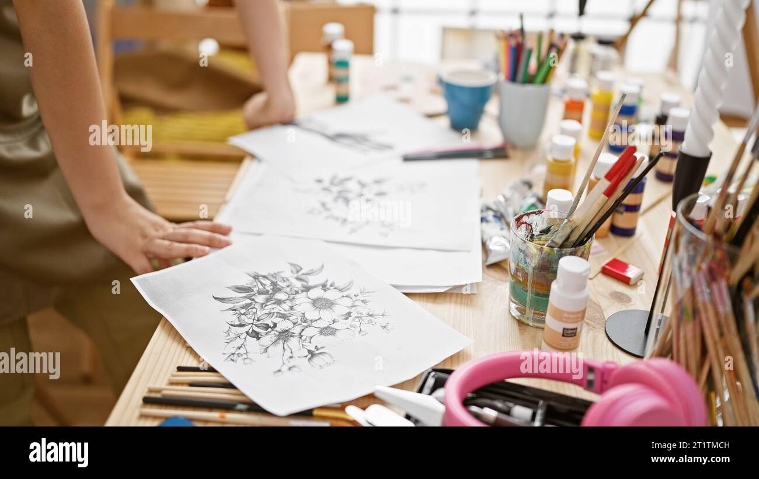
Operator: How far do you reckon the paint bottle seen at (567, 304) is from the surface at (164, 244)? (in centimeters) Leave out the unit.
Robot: 41.4
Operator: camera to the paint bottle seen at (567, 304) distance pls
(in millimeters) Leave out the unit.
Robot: 797
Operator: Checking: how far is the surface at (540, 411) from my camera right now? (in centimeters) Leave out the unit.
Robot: 71.6
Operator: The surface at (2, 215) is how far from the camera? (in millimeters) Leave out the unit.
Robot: 1025
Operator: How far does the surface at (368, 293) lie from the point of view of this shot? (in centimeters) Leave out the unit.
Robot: 90.3
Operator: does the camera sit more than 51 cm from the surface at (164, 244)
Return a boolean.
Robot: true
